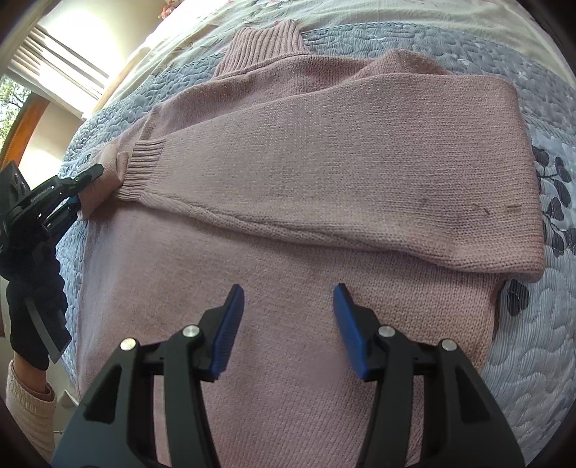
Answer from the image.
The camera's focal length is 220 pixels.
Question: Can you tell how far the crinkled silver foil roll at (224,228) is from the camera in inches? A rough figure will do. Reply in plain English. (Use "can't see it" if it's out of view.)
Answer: can't see it

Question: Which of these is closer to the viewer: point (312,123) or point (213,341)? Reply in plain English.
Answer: That would be point (213,341).

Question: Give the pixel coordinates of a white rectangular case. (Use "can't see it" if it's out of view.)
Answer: can't see it

